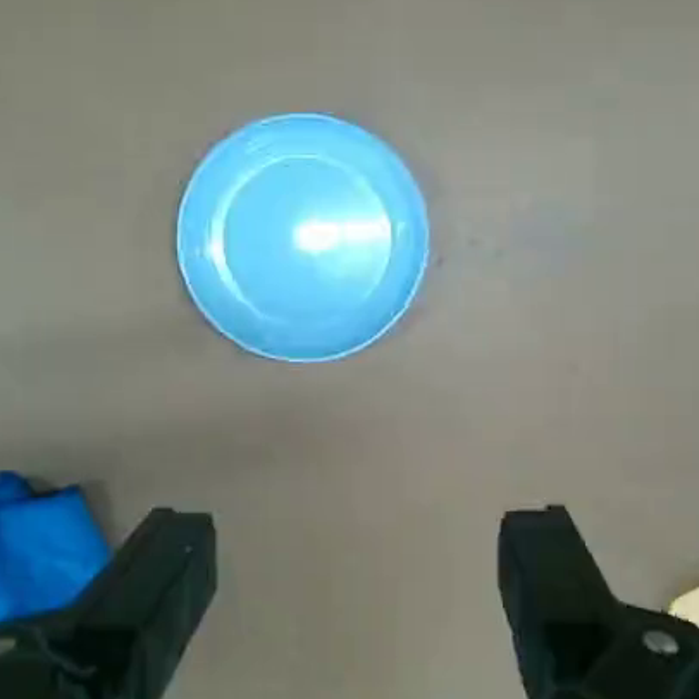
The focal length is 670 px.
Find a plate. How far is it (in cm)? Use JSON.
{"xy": [302, 217], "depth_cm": 54.2}
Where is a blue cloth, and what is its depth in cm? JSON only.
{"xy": [26, 550], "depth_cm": 51.6}
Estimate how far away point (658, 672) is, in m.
0.085
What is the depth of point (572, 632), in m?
0.095
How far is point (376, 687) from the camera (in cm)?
58.7
